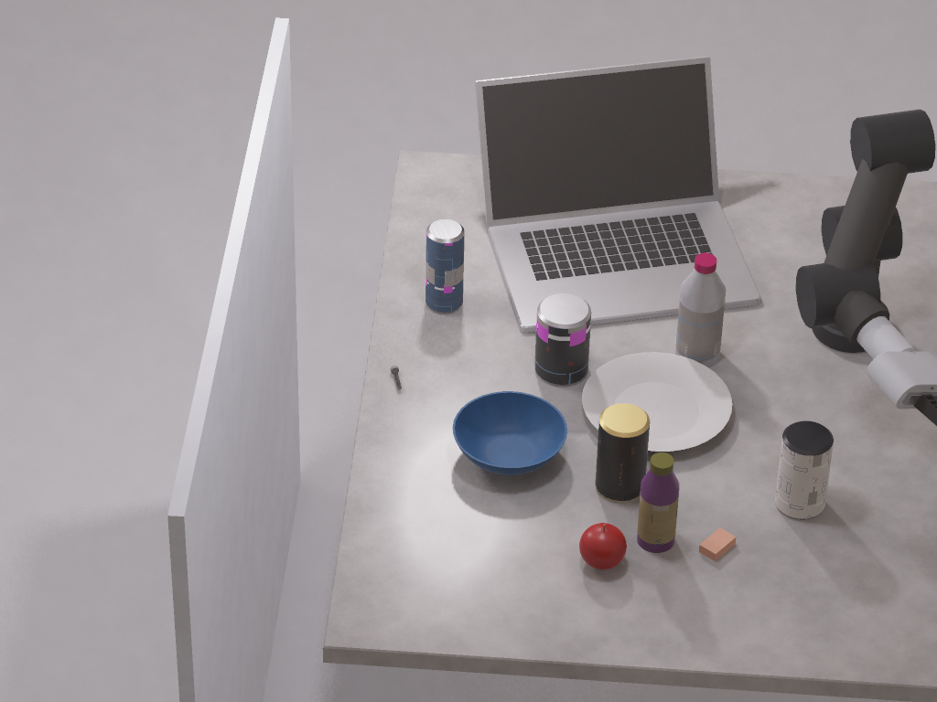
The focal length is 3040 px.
What's the spatial distance between the can at pixel [621, 452] and the bottle at pixel [701, 313]?
(A) 0.15 m (B) 0.30 m
-> B
Depth reading at the bottle at pixel [701, 313]?
(A) 2.73 m (B) 4.14 m (C) 1.80 m
-> B
camera to the bowl at pixel [510, 431] distance pls
(A) 1.74 m (B) 4.10 m (C) 6.29 m (D) 2.67 m
-> B
Find the depth of pixel [451, 295].
(A) 2.73 m (B) 1.74 m (C) 4.27 m
-> C
